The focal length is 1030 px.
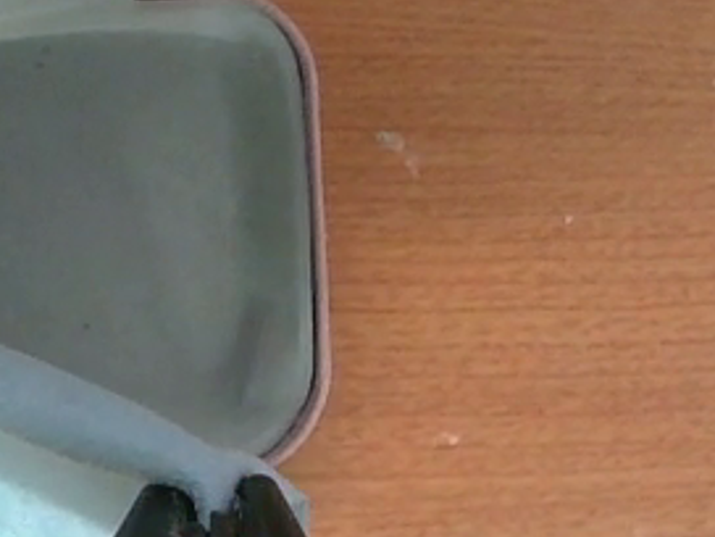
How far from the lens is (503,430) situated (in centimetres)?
17.1

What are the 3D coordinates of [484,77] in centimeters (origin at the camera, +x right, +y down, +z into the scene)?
(1.9, -3.0, 16.3)

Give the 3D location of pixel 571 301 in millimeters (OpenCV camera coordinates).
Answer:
(33, 5, 171)

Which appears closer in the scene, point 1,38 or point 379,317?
point 1,38

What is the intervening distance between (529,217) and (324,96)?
3.8 centimetres

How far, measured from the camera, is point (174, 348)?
0.151m

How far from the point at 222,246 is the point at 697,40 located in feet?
0.275

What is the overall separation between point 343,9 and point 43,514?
0.084m

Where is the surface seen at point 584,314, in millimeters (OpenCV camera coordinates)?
(35, 7, 172)

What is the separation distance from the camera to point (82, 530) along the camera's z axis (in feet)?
0.419

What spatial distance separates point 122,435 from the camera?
122 millimetres

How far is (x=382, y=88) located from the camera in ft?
0.520

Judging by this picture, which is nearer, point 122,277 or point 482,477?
point 122,277

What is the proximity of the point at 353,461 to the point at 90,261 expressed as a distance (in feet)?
0.169

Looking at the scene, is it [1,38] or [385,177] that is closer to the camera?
[1,38]

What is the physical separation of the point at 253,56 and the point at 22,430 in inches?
2.39

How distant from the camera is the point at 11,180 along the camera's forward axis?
0.143 meters

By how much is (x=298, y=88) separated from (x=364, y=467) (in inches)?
2.36

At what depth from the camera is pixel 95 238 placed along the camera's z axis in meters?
0.147

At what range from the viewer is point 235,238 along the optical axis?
15.3 centimetres

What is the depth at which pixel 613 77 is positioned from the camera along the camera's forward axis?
6.65 inches
